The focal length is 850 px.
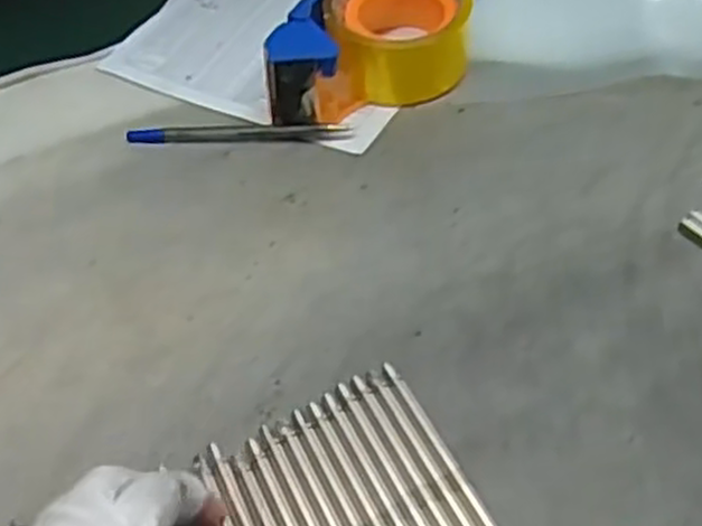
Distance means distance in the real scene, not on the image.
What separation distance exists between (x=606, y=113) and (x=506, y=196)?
0.094 metres

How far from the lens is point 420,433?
14.70 inches

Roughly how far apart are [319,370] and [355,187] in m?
0.130

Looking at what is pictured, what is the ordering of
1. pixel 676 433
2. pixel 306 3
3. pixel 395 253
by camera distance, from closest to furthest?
pixel 676 433
pixel 395 253
pixel 306 3

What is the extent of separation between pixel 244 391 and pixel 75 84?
29.2cm

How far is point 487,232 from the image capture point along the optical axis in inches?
17.97

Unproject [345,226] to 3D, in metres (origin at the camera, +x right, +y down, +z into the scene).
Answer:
(-0.003, -0.020, 0.468)

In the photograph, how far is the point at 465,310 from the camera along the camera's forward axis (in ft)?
1.388

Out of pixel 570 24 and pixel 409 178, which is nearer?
pixel 409 178

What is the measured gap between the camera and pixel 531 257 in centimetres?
44.2

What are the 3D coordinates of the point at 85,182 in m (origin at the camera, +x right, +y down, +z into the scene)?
(-0.162, -0.049, 0.512)

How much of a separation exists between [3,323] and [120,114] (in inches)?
7.05

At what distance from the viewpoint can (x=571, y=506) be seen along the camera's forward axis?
35.3cm

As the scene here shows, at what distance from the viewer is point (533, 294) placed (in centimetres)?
42.7

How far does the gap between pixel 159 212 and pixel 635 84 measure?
0.301 m

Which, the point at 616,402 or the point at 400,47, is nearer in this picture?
the point at 616,402

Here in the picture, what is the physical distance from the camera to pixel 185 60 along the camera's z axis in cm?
58.5

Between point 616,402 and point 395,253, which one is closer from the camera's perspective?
point 616,402

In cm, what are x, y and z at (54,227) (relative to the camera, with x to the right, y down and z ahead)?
(-17.2, -2.0, 48.6)

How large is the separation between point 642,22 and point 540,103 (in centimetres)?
10.5

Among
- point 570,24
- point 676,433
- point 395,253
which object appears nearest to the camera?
point 676,433

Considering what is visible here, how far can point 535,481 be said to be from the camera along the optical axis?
362 millimetres

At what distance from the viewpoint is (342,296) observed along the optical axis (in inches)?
17.03
